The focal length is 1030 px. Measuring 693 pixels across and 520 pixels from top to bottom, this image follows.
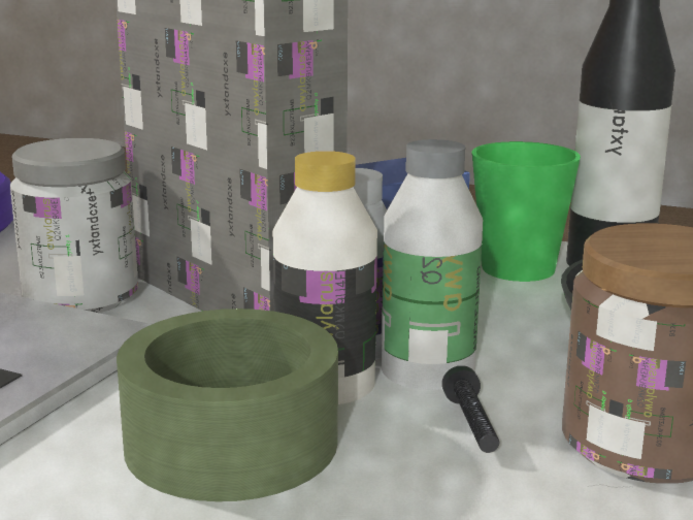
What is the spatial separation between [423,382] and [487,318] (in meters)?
0.11

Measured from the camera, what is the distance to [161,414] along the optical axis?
1.429 ft

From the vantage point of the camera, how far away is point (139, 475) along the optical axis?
18.01 inches

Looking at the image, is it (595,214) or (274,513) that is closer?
(274,513)

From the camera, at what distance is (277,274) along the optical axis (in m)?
0.52

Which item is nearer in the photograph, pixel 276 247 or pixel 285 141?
pixel 276 247

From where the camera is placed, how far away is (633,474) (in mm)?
454

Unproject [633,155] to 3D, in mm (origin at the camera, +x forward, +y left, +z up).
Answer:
(673, -187, 68)

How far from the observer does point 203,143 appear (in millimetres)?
599

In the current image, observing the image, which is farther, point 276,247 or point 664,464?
point 276,247

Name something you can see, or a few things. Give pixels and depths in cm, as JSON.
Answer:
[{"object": "bottle", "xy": [430, 268], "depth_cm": 52.1}, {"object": "cup", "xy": [523, 206], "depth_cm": 67.0}, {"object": "jar", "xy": [74, 223], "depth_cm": 61.0}]

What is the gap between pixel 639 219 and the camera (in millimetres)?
689

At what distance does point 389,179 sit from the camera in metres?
0.68

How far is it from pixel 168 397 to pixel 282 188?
172mm

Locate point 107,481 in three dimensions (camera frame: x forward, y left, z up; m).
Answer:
(0.458, 0.106, -0.098)

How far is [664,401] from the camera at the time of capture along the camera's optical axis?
439mm

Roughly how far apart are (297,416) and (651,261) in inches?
6.48

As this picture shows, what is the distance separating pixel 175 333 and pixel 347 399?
0.311ft
